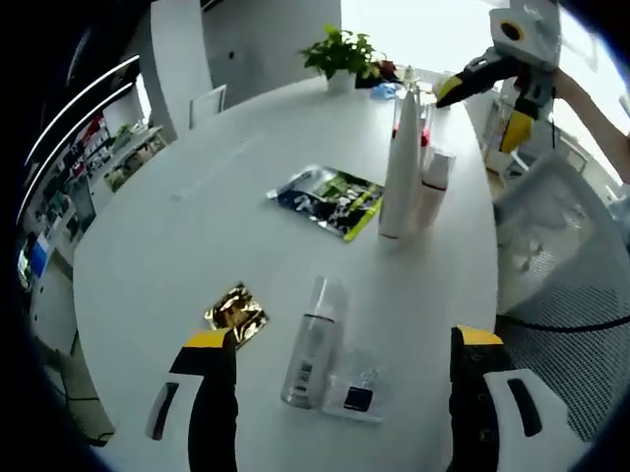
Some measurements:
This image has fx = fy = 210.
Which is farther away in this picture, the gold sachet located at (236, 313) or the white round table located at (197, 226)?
It's the white round table.
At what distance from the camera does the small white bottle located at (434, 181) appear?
It's roughly 185mm from the lens.
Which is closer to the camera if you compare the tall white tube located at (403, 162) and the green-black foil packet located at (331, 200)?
The tall white tube is in front.
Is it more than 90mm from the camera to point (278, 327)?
Yes.
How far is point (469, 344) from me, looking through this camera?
Its depth is about 79mm.
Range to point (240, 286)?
Its depth is about 221mm.
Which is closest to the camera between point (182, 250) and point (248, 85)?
I'd say point (182, 250).
